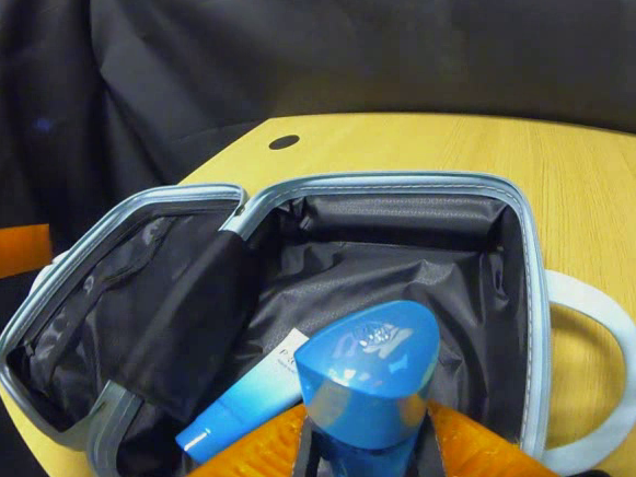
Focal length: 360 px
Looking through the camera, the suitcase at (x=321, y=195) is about 32 centimetres away.
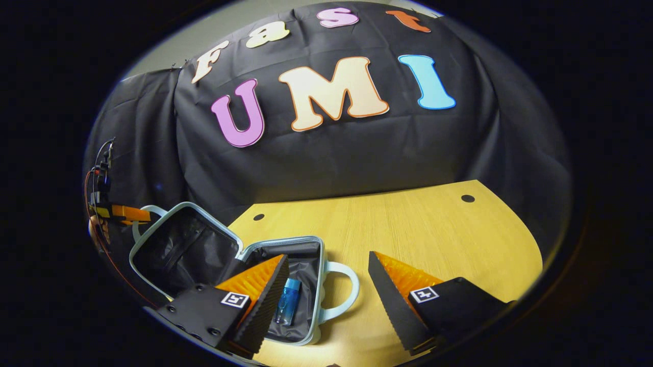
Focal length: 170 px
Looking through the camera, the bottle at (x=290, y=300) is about 26 centimetres away.
